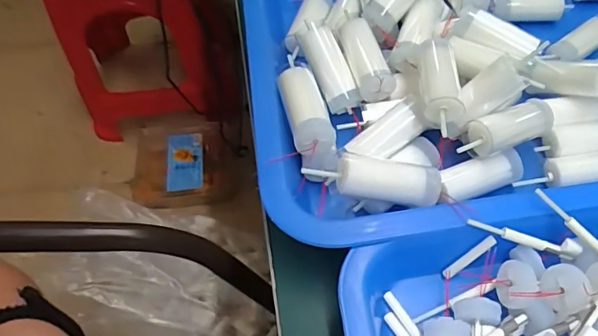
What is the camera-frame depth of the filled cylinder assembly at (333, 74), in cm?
28.0
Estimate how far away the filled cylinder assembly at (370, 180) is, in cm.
23.2
